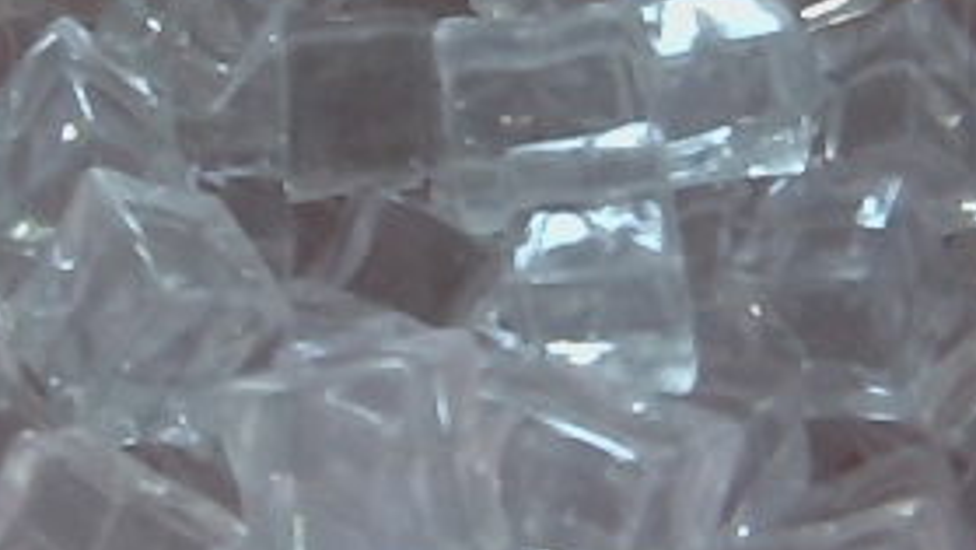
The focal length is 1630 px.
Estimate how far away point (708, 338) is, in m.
0.187
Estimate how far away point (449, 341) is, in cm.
16.6
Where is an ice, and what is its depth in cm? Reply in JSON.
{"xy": [732, 78], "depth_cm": 19.8}
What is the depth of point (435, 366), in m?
0.163
